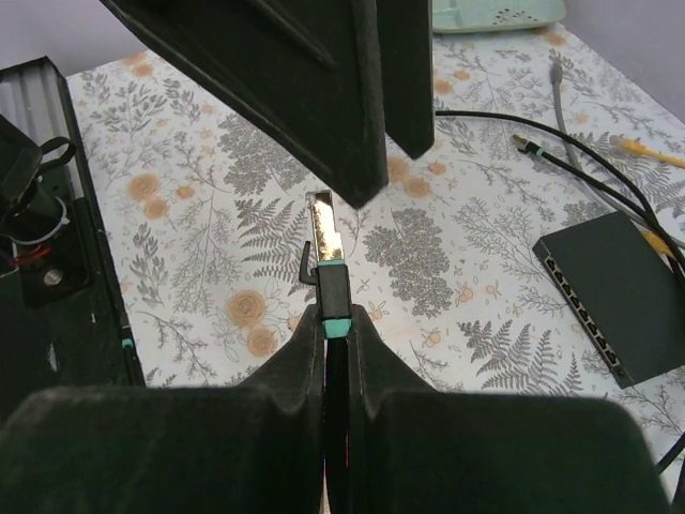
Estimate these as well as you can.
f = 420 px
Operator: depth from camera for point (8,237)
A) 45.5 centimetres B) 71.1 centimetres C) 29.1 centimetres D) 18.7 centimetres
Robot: A
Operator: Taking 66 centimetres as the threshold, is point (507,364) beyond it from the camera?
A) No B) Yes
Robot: A
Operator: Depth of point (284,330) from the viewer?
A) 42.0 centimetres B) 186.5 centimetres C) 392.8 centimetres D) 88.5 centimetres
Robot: A
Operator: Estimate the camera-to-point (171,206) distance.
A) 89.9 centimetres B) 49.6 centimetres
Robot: B
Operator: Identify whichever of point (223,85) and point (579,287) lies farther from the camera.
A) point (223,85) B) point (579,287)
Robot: B
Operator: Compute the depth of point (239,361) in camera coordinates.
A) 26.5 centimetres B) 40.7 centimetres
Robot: B
